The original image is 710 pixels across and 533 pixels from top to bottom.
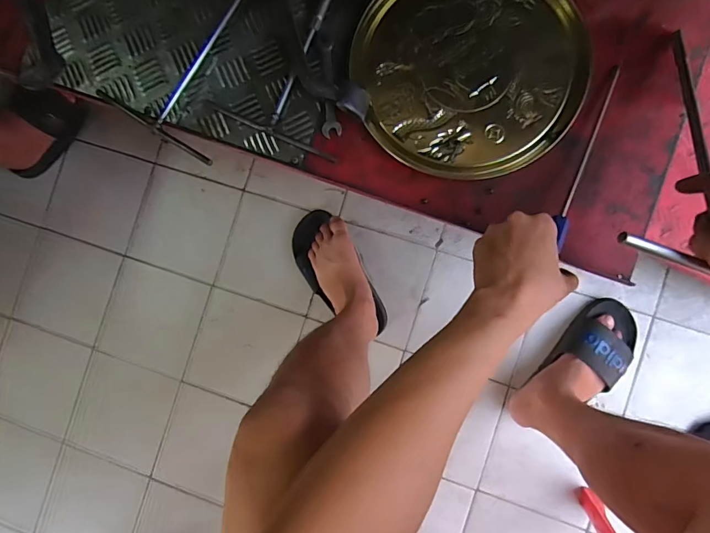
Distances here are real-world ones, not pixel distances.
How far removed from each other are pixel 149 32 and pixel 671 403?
0.995m

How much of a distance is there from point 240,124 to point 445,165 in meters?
0.252

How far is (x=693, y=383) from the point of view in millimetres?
751

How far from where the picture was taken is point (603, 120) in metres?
0.476

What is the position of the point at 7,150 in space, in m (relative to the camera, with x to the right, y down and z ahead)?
(-0.647, -0.216, 0.803)

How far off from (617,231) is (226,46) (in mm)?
510

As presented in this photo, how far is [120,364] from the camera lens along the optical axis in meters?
0.864

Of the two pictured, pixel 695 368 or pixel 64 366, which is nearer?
pixel 695 368

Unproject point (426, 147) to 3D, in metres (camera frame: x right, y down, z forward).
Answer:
(0.083, -0.137, 0.498)

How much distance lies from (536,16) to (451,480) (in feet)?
2.515

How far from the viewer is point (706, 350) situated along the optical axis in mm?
747

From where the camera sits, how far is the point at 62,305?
0.891 metres

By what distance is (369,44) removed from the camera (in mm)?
511

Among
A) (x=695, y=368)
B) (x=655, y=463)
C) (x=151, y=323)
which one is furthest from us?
(x=151, y=323)

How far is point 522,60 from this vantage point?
19.31 inches

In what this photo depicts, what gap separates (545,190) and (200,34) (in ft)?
1.510

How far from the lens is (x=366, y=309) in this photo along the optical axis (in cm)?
70.5

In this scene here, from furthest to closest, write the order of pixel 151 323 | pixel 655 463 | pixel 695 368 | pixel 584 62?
1. pixel 151 323
2. pixel 695 368
3. pixel 584 62
4. pixel 655 463

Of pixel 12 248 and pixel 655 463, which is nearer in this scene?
pixel 655 463

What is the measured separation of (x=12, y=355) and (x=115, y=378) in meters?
0.245

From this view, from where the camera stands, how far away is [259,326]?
85.6 cm

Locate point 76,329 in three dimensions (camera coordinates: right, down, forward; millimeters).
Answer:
(-572, 129, 884)

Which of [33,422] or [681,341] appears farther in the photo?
[33,422]
